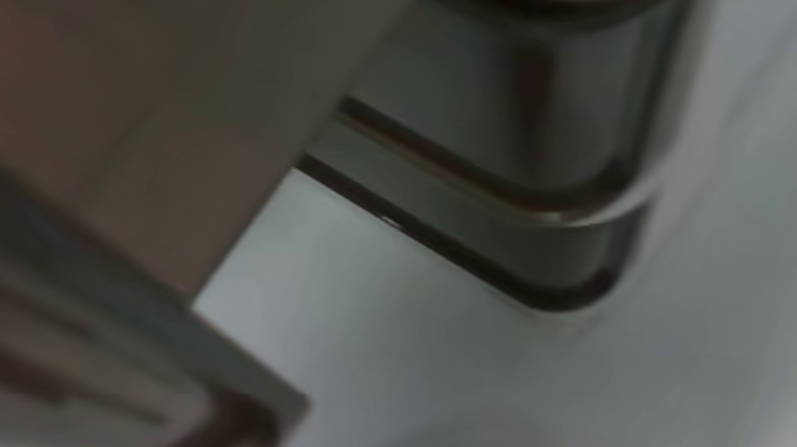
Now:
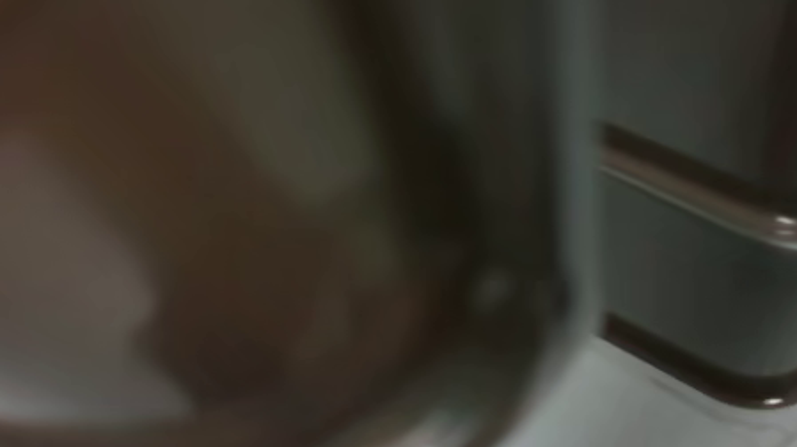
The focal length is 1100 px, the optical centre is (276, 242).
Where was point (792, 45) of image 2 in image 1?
[513, 118]
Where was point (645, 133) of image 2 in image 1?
[441, 145]
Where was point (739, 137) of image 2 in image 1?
[496, 157]
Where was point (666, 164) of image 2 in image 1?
[458, 164]
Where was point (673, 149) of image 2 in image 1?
[460, 157]
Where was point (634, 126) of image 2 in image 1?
[434, 140]
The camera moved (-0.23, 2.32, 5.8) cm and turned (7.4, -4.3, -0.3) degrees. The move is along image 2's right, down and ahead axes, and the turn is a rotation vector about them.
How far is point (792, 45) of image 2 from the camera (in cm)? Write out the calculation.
In image 1: (513, 118)
Lens distortion: small
Corrected for the turn = (513, 118) rotated by (-7.4, 4.3, 0.3) degrees = (600, 261)
Parallax in y = 261 - 45 = 216 px
Pixels from centre = 261 - 242 = 19 px
Depth = (focal length * move down - pixels from centre * move ahead) / parallax = (1100 * 2.32 - 19 * 5.8) / 216 = (2552 - 110.2) / 216 = 2441.8 / 216 = 11.3 cm
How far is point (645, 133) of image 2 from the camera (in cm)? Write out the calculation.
In image 1: (441, 145)
Lens distortion: small
Corrected for the turn = (441, 145) rotated by (-7.4, 4.3, 0.3) degrees = (526, 288)
Parallax in y = 288 - 133 = 155 px
Pixels from centre = 288 - 242 = 46 px
Depth = (focal length * move down - pixels from centre * move ahead) / parallax = (1100 * 2.32 - 46 * 5.8) / 155 = (2552 - 266.8) / 155 = 2285.2 / 155 = 14.7 cm
